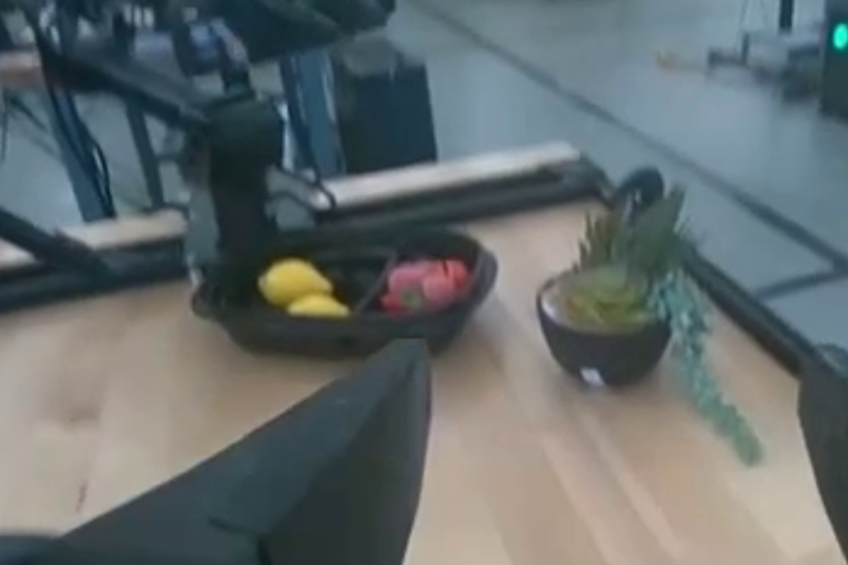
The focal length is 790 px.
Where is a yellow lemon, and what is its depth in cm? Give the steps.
Pixel: (293, 281)
Endpoints: (259, 289), (320, 272)
Size in pixels = √((320 - 259)² + (289 - 272)²) = 63 px
Real size ≈ 5.1 cm
Depth = focal length · real size / size in pixels = 790 · 5.1 / 63 = 64.0 cm
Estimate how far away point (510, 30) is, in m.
5.024
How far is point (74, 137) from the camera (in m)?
1.932
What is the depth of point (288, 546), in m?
0.066
